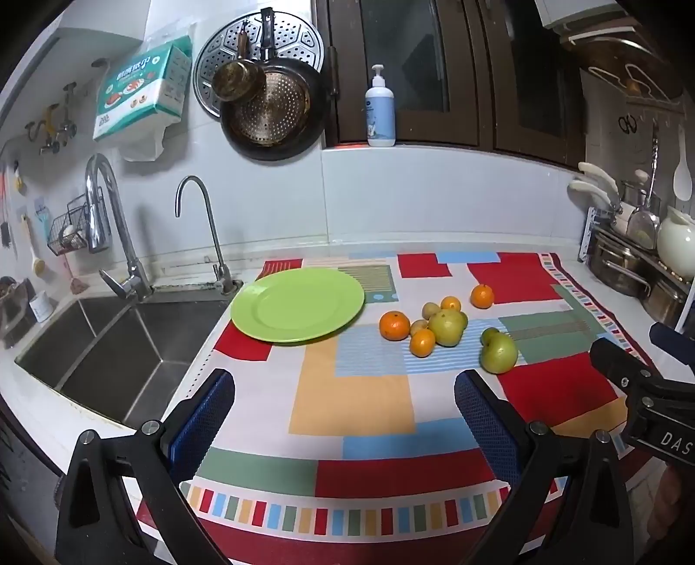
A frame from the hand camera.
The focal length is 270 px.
> How far is the surface at (411, 454) located from the surface at (224, 299)? In centimetres, please. Answer in a sentence.
It comes to 46.5 cm.
> How far back from the lens is the surface at (536, 296)? In centimetres, please. Tell me briefly.
About 41.5 cm from the camera.
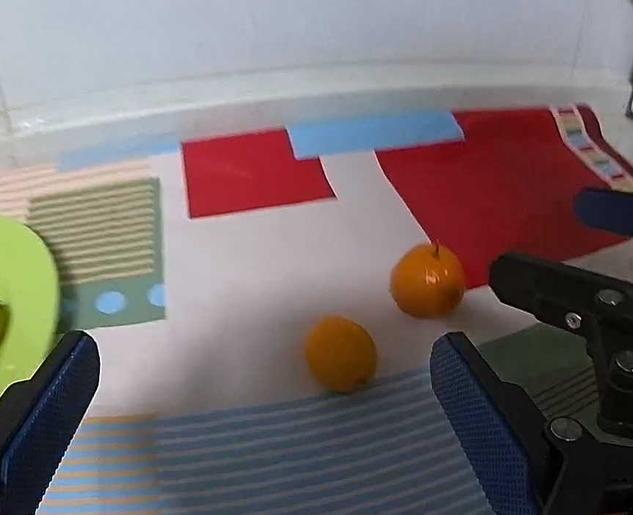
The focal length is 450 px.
> How far is the surface at (104, 213) located from the surface at (273, 396)? In centimetres, please. Answer in a sentence.
It comes to 18.2 cm.
> How far back from the lens is the surface at (104, 213)? In centimetres, please. Tell me briefly.
About 29.1 cm from the camera.
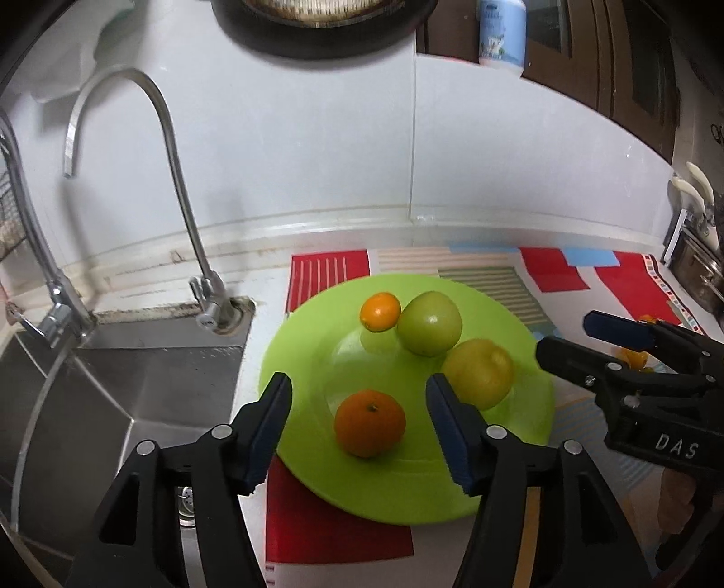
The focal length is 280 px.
> How far is the surface at (140, 210) located from the surface at (149, 225)? In centimetres, please. Answer in a sentence.
It comes to 2.5 cm.
> How far back from the lens is the surface at (140, 210)? In centimetres, please. Tell me briefly.
About 26.8 cm from the camera.
